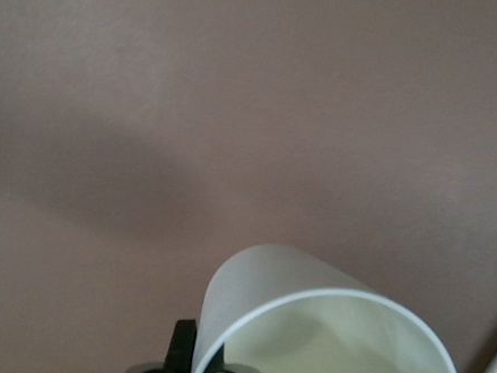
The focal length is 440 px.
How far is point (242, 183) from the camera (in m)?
0.306
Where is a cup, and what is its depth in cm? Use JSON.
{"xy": [288, 315], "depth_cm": 21.0}
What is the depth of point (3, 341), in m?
0.331
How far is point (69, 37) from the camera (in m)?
0.293
